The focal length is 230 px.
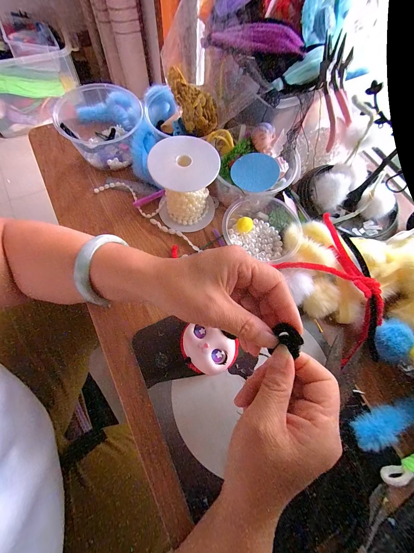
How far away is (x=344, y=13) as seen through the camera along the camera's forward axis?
0.31 m

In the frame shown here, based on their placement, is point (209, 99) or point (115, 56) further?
point (115, 56)

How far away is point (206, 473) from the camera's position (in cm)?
22.0

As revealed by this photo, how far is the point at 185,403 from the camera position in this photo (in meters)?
0.25

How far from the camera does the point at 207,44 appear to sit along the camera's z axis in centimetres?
30.4

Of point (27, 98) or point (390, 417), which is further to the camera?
point (27, 98)

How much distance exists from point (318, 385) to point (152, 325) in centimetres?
18.0

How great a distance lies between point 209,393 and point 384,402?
192 millimetres

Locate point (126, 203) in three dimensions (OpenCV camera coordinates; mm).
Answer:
(-116, -105, 330)

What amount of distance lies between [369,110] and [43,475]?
531 mm

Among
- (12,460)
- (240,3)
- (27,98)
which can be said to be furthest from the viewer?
(27,98)

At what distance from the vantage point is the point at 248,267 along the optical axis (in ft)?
0.56

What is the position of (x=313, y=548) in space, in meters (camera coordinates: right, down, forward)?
(0.095, 0.240, 0.203)

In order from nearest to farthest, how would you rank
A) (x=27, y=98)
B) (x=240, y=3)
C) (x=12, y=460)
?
(x=12, y=460)
(x=240, y=3)
(x=27, y=98)

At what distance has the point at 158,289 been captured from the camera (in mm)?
182

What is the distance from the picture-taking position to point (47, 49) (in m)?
0.98

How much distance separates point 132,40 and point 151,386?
4.801 ft

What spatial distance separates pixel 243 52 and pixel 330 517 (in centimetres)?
50.5

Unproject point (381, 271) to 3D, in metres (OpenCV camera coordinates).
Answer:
(0.217, -0.006, 0.284)

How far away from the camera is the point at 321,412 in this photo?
15.2cm

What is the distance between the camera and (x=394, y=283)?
27.8cm

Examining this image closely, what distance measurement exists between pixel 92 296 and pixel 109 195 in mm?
184

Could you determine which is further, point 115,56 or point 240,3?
point 115,56
